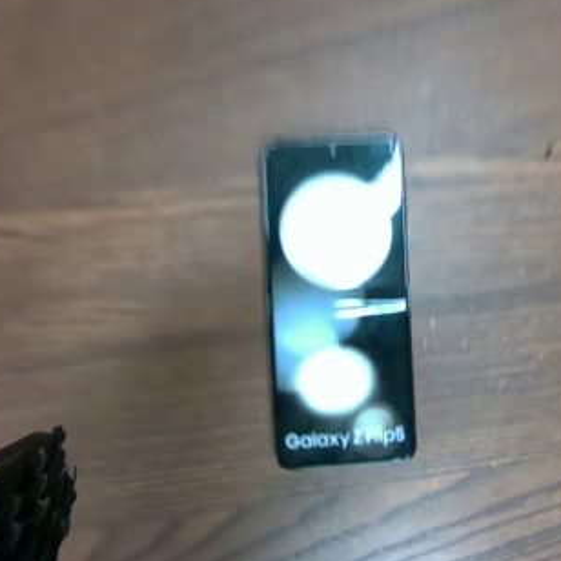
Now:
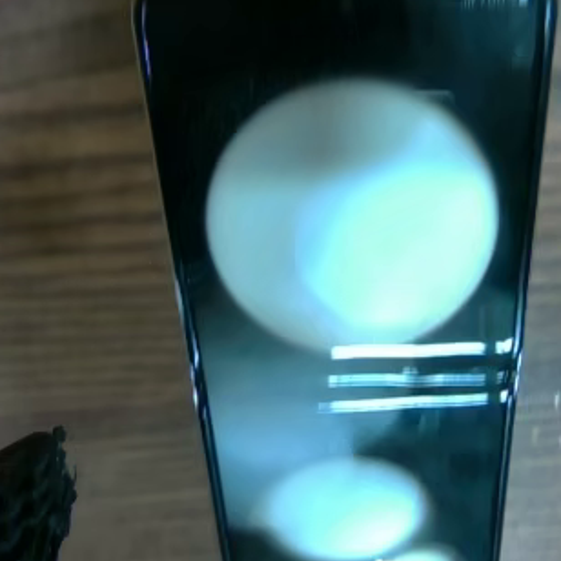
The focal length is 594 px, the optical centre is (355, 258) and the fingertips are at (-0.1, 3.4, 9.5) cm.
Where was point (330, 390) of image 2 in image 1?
[329, 308]
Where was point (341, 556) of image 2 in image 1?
[334, 410]
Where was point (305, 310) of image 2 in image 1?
[317, 269]
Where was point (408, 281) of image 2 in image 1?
[359, 254]
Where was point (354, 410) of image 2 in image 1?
[339, 318]
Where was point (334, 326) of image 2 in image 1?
[329, 277]
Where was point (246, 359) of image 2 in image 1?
[292, 291]
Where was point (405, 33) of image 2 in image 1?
[352, 160]
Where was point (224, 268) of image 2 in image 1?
[285, 249]
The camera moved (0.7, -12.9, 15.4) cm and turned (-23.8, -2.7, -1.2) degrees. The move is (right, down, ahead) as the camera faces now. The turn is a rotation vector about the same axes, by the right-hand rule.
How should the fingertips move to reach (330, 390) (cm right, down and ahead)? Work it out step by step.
Same point in image 1: (329, 308)
Lens distortion: small
Corrected for the turn = (329, 308) rotated by (23.8, 2.7, 1.2) degrees = (358, 53)
Parallax in y = 53 - 390 = -337 px
Pixels from centre = 53 - 258 = -205 px
Depth = (focal length * move down - pixels from centre * move ahead) / parallax = (594 * (-12.9) - (-205) * 15.4) / (-337) = (-7662.6 - (-3157)) / (-337) = -4505.6 / (-337) = 13.4 cm
Right of the camera = (x - centre x) * depth / focal length = (330 - 355) * 13.4 / 594 = -0.6 cm
Down from the camera = (y - centre y) * depth / focal length = (390 - 258) * 13.4 / 594 = 3.0 cm
Offset = (right, down, depth) - fingertips = (-0.6, 3.0, 13.4) - (-0.1, 3.4, 9.5) = (-0.5, -0.4, 3.9) cm
Would the fingertips close on that exact spot? no
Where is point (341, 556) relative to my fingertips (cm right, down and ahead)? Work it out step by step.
Same point in image 1: (334, 410)
Lens distortion: small
Corrected for the turn = (334, 410) rotated by (23.8, 2.7, 1.2) degrees = (362, 159)
Parallax in y = 159 - 556 = -397 px
Pixels from centre = 159 - 258 = -99 px
Depth = (focal length * move down - pixels from centre * move ahead) / parallax = (594 * (-12.9) - (-99) * 15.4) / (-397) = (-7662.6 - (-1524.6)) / (-397) = -6138 / (-397) = 15.5 cm
Right of the camera = (x - centre x) * depth / focal length = (341 - 355) * 15.5 / 594 = -0.4 cm
Down from the camera = (y - centre y) * depth / focal length = (556 - 258) * 15.5 / 594 = 7.8 cm
Offset = (right, down, depth) - fingertips = (-0.4, 7.8, 15.5) - (-0.1, 3.4, 9.5) = (-0.3, 4.4, 6.0) cm
Would the fingertips close on that exact spot? no
